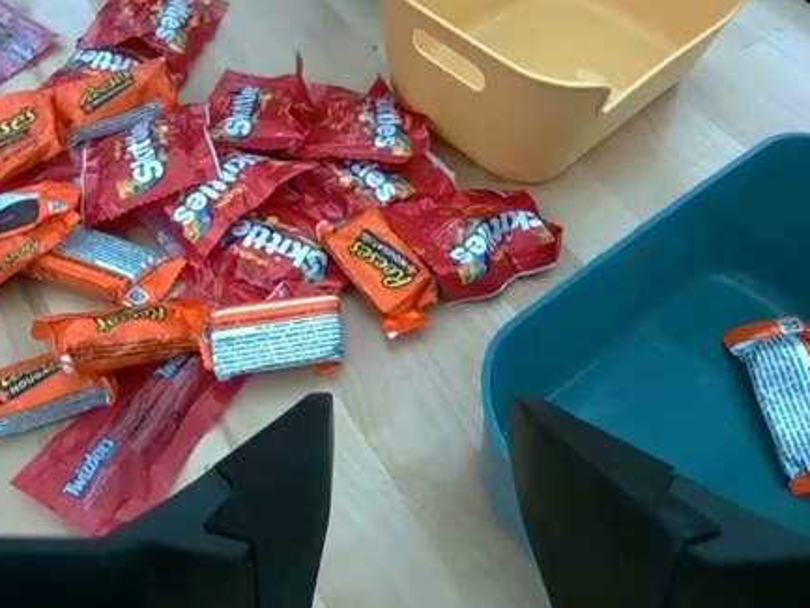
Prompt: For my lab report, what is the width of the orange wrapper @ (x=105, y=341)? Tell me briefly.
Response: The estimated width of the orange wrapper @ (x=105, y=341) is 2.4 centimetres.

Prompt: Please work out how wide the reddish packet @ (x=105, y=472) is. Tell me briefly.
Response: The reddish packet @ (x=105, y=472) measures 4.2 centimetres across.

Prompt: Guess the length of the orange wrapper @ (x=105, y=341). Tell me briefly.
Response: Measured along its longest side, the orange wrapper @ (x=105, y=341) is about 5.9 centimetres.

Prompt: The small teal plastic bin @ (x=762, y=249) — depth? Tell me briefly.
Response: In camera coordinates, the small teal plastic bin @ (x=762, y=249) has a depth of 28.1 centimetres.

